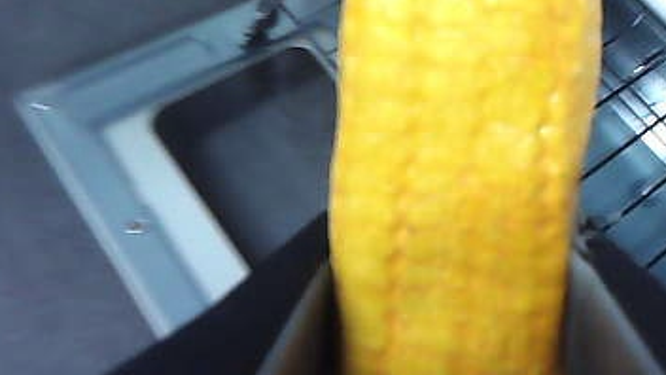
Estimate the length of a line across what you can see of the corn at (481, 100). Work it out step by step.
Real size ≈ 3.2 cm
Opposite edges: (337, 92), (594, 108)
Apparent size = √((594 - 337)² + (108 - 92)²) = 257 px
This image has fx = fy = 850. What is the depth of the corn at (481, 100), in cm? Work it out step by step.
Distance = focal length × real size / apparent size = 850 × 3.2 / 257 = 10.6 cm
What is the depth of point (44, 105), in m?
0.43
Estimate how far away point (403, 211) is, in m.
0.10
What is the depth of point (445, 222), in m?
0.10
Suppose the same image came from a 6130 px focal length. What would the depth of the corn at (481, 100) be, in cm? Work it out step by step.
Distance = focal length × real size / apparent size = 6130 × 3.2 / 257 = 76.3 cm
